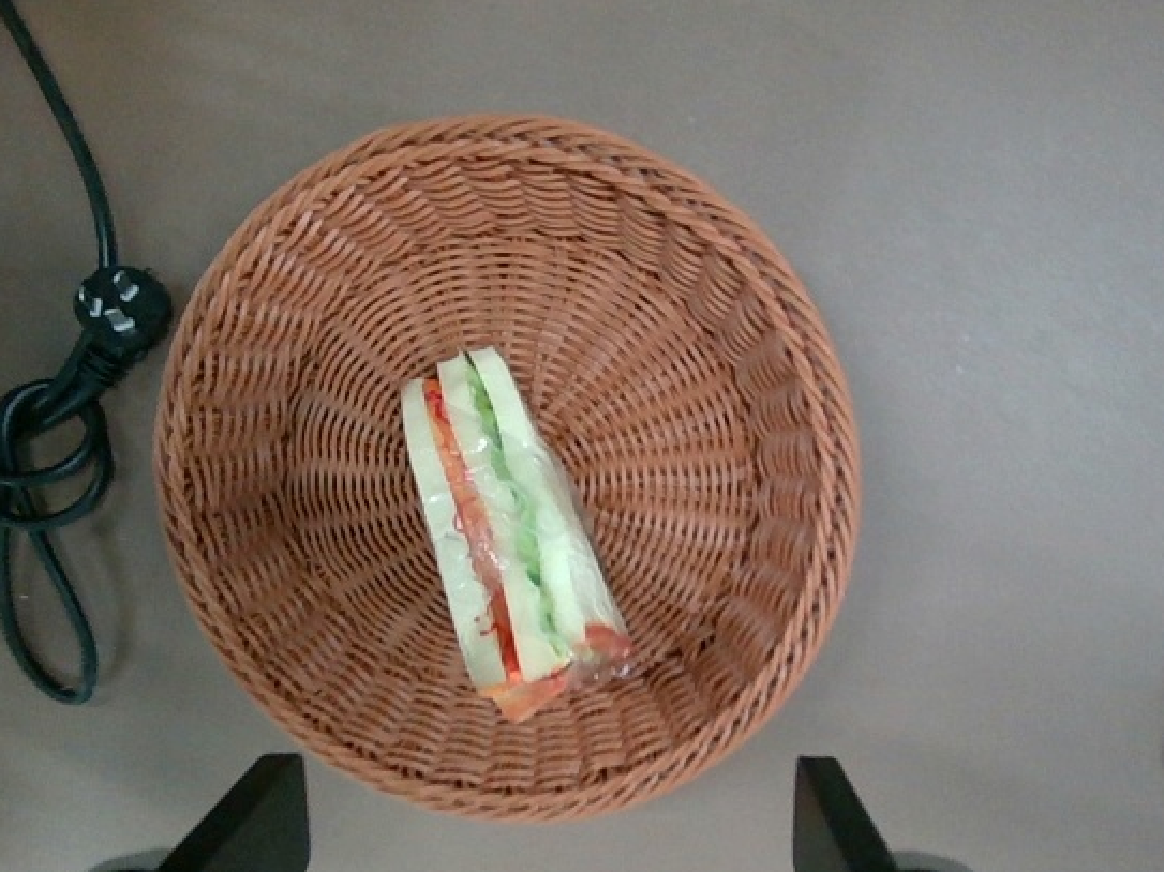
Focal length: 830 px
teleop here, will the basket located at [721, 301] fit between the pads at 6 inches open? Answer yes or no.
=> no
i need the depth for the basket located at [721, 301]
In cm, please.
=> Its depth is about 33.5 centimeters.
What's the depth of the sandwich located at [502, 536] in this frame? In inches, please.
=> It's roughly 11.9 inches from the lens.
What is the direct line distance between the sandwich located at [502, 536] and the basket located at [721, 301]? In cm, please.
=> Roughly 13.0 centimeters in a straight line.
